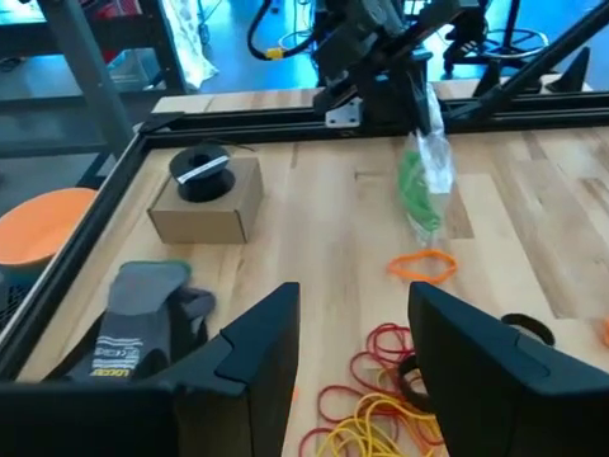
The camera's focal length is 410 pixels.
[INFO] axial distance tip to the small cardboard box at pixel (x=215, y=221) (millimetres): 335
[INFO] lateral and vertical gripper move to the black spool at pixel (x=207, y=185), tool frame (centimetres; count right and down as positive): (-13.7, 5.1)
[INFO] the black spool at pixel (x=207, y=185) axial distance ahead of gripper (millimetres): 346
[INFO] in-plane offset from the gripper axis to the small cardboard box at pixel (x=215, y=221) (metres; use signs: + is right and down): (-0.129, 0.089)
